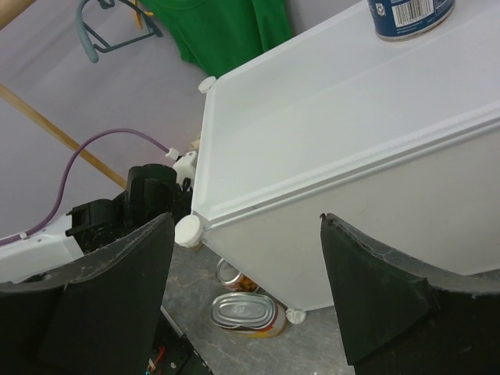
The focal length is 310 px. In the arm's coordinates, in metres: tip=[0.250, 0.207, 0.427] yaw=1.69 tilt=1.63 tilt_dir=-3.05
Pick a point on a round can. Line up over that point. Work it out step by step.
Round can: at (401, 19)
Where the gripper would land: (320, 300)
Gap right in the picture ≈ 0.149 m
Gap up in the picture ≈ 0.269 m
Picture right, in the arm's axes = (cos(yaw), sin(yaw)) = (cos(1.69), sin(1.69)) = (-0.119, 0.993)
Picture up, in the arm's axes = (-sin(yaw), cos(yaw)) = (-0.993, -0.119)
Move = gap right · picture right + gap up · picture up = 0.149 · (-0.119, 0.993) + 0.269 · (-0.993, -0.119) = (-0.285, 0.116) m
Target = tip + move = (0.250, 0.207) + (-0.285, 0.116) = (-0.035, 0.323) m
Length of the move = √((-0.285)² + 0.116²) = 0.308 m
Lined up before moving (within 0.02 m)? 0.308 ≥ 0.02, so no
